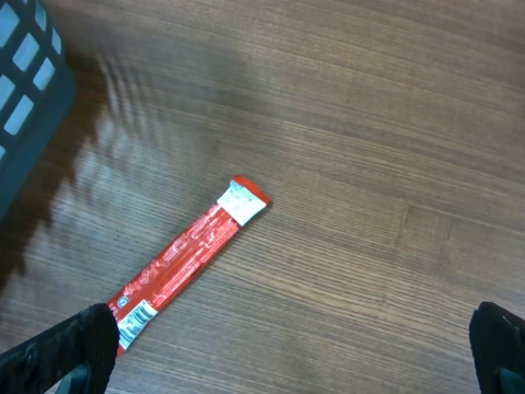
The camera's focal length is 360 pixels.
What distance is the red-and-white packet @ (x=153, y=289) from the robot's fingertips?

183 millimeters

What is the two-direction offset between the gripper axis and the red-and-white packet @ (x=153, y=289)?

left by 99 millimeters / down by 94 millimeters

